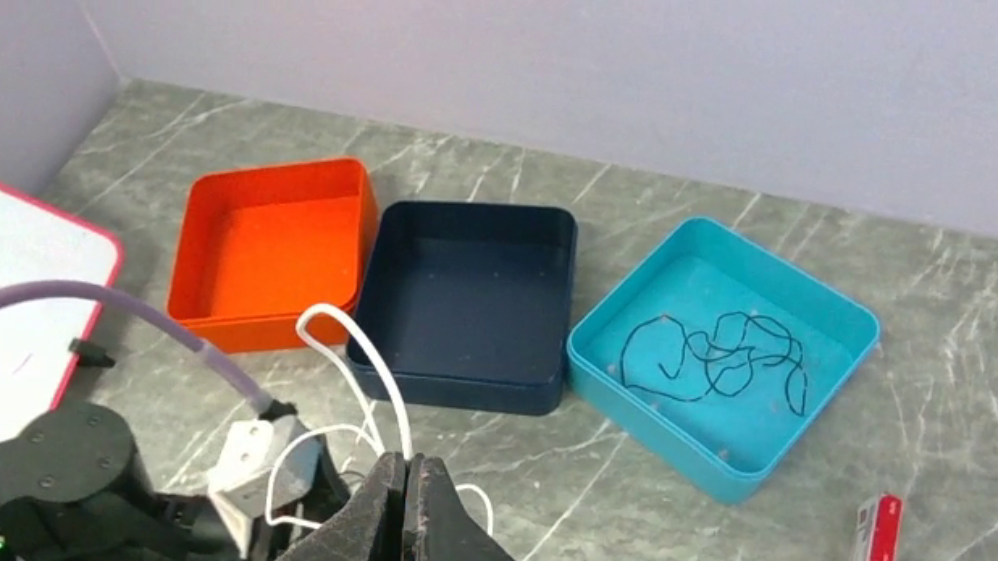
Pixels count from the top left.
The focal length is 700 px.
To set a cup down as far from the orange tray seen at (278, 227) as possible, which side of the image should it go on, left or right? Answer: right
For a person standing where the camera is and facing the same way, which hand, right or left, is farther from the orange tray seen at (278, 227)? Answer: right
